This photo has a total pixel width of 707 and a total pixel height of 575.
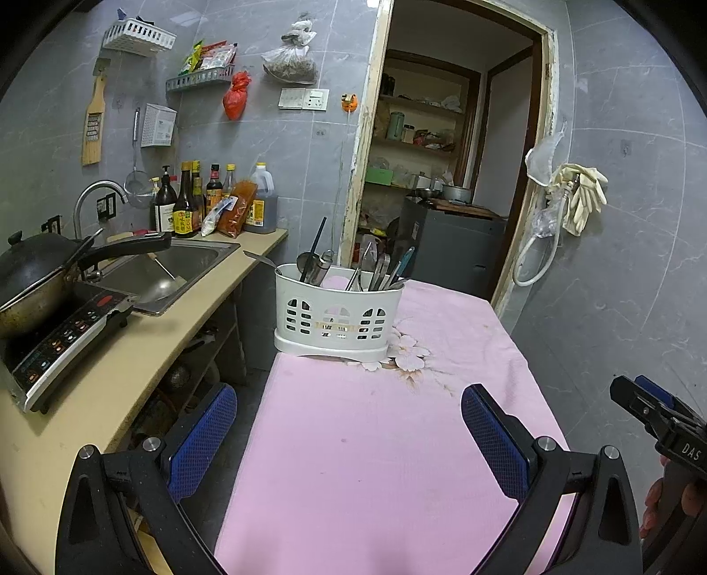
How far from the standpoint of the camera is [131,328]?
36.7 cm

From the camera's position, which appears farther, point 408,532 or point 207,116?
point 207,116

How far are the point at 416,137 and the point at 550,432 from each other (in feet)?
7.14

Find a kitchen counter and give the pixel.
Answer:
[101,376]

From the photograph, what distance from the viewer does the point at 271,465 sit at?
25.2 cm

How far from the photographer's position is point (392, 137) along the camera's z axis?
1809 millimetres

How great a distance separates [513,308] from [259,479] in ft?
3.89

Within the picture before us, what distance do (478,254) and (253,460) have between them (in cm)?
143.4

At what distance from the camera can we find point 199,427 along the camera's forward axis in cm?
7.5

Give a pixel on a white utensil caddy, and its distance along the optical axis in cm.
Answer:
(337, 319), 37.8 cm

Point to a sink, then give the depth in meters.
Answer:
(176, 270), 0.742 meters

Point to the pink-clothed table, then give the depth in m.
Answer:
[375,442], 0.299 m

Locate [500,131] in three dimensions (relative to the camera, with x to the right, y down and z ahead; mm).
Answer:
(989, -1161, 1295)

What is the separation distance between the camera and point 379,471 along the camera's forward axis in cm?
26.4

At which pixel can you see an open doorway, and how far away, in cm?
(442, 177), 181.6 cm

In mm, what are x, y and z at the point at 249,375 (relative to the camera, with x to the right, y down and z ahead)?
(-493, 331, 1260)

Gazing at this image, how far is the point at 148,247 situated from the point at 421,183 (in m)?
2.04

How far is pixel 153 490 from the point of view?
0.143 ft

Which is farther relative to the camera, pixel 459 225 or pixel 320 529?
pixel 459 225

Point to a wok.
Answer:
(30, 274)

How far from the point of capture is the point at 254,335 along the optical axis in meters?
1.19

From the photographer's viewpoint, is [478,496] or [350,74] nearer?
[478,496]

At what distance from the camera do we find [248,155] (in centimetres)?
82.4
